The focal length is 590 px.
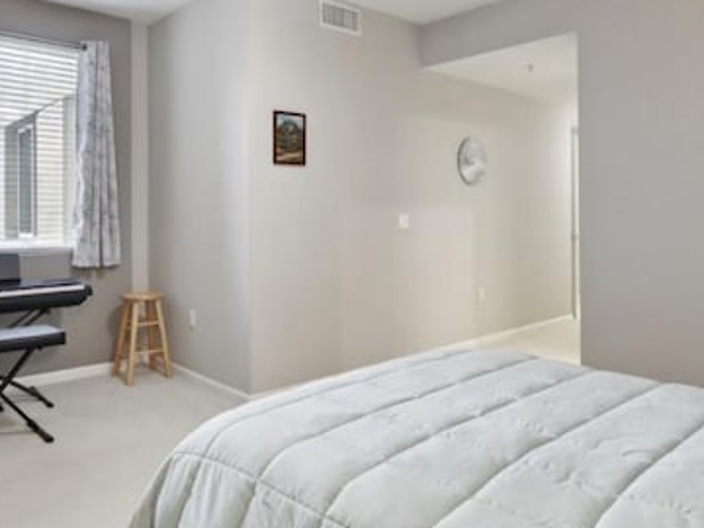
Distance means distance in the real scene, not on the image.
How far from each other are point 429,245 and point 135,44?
2.74 metres

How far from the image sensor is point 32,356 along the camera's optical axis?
3.86 m

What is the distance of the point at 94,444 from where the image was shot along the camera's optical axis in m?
2.97

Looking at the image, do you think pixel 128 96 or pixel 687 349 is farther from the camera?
pixel 128 96

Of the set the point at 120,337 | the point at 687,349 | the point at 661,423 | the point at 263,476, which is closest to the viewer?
the point at 263,476

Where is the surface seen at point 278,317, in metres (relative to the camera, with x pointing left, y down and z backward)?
(0.47, 0.33, -3.70)

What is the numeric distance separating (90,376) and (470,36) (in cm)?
364

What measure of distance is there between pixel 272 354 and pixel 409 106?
2.15 m

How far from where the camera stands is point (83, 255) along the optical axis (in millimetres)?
3958

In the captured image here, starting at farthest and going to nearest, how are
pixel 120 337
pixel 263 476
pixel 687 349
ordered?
pixel 120 337 → pixel 687 349 → pixel 263 476

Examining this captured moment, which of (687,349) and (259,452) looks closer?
(259,452)

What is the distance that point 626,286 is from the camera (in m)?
3.57

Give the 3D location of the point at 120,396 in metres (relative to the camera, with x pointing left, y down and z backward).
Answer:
(1.50, 0.84, -3.73)

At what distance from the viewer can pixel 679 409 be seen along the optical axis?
1.85 meters

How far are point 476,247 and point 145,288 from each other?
2.74 m

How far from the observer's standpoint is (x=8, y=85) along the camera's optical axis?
3674 mm

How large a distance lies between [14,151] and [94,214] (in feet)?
2.18

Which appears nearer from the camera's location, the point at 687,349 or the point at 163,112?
the point at 687,349

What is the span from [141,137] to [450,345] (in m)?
2.95

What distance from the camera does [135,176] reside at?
171 inches

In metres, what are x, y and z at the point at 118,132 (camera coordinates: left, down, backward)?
(1.75, -0.99, -4.21)

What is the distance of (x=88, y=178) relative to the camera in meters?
3.92

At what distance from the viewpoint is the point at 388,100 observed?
4314 millimetres
